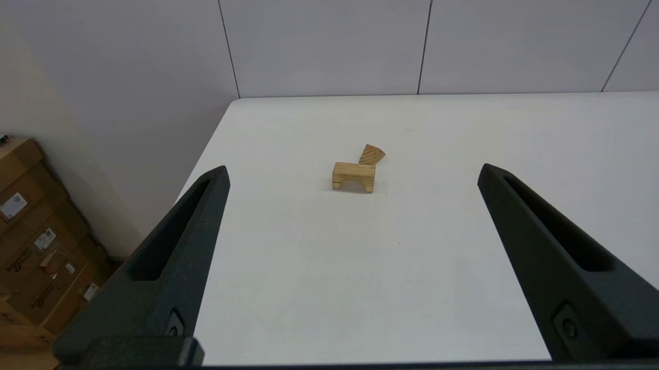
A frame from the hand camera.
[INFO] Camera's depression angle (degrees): 40
